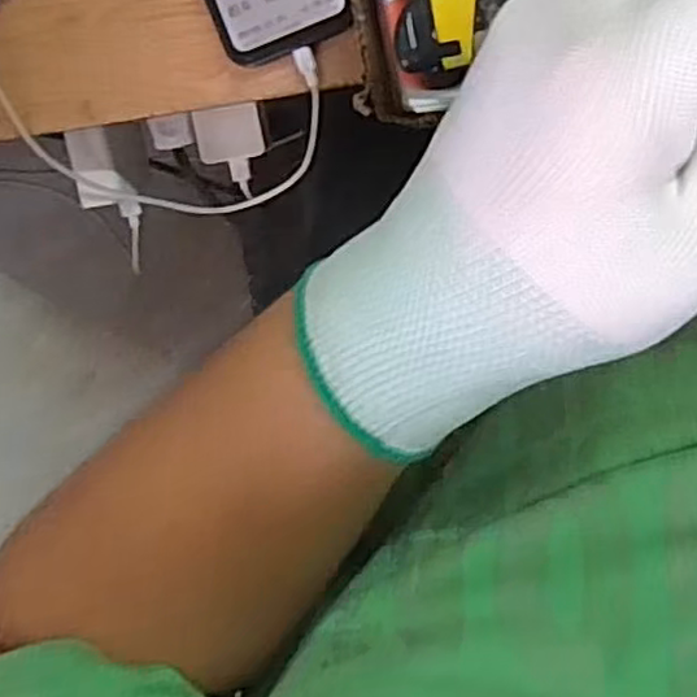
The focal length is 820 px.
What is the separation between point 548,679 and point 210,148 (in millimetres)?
436

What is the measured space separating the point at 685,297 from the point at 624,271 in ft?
0.07

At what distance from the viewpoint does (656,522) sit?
0.25 metres

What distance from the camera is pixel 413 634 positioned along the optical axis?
25.4cm

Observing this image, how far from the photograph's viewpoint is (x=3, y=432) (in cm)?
75.0

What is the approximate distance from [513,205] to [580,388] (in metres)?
0.14

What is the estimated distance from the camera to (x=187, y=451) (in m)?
0.26

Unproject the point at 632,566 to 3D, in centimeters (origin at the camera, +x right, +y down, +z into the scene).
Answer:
(8.5, 6.2, 25.3)

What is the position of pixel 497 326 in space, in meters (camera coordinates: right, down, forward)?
(0.034, -0.005, 0.187)

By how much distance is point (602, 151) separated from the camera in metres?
0.15

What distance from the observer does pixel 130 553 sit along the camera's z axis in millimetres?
274

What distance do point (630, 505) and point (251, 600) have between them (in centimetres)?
12.0

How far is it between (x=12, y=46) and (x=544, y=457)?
15.88 inches

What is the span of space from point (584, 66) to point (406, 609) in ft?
0.57

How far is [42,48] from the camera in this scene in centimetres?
49.5

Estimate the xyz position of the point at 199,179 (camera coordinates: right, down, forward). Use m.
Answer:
(-0.108, -0.128, 0.623)

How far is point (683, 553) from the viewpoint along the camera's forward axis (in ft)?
0.82

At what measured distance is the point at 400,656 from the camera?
248 mm
